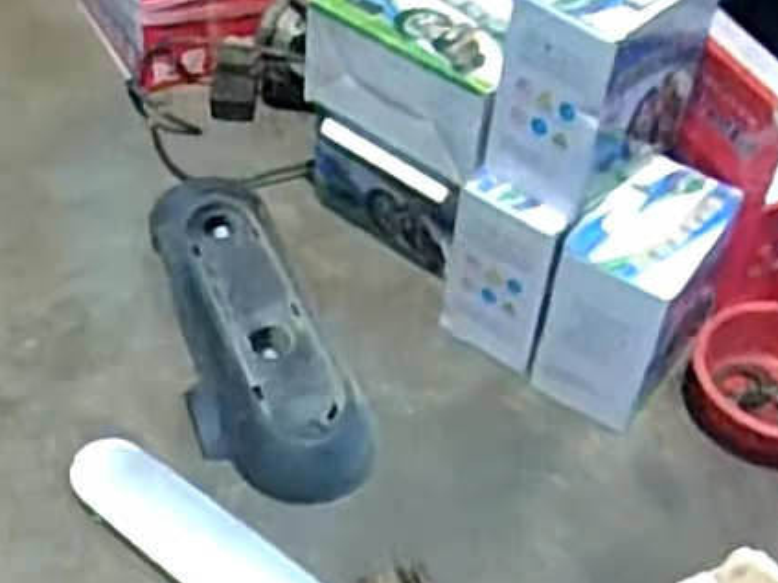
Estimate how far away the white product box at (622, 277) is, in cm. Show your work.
Endpoints: (691, 168), (570, 408)
Physical size ~ 18.3 cm
Apparent size = sqrt((691 - 570)**2 + (408 - 168)**2) = 269 px
Focal length ~ 1220 px
Depth = focal length * physical size / apparent size = 1220 * 18.3 / 269 = 83.0 cm
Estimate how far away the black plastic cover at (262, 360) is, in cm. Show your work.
Endpoints: (163, 192), (327, 503)
Physical size ~ 25.0 cm
Apparent size = sqrt((327 - 163)**2 + (503 - 192)**2) = 352 px
Depth = focal length * physical size / apparent size = 1220 * 25.0 / 352 = 86.6 cm
